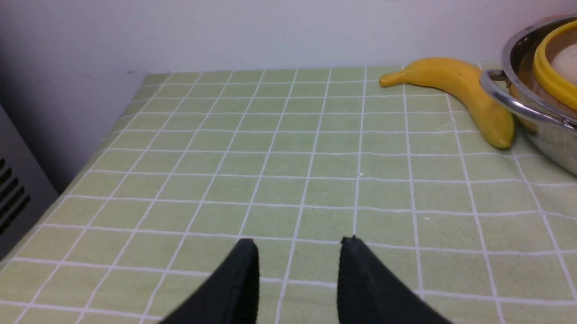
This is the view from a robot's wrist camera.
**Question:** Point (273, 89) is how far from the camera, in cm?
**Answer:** 53.9

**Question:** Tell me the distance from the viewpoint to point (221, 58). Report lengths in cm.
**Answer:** 59.1

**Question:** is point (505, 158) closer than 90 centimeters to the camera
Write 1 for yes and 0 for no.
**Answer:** 1

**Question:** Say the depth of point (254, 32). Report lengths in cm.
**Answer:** 55.8

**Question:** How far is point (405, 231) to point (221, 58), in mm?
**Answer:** 391

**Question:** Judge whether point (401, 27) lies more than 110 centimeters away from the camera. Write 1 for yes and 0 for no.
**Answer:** 0

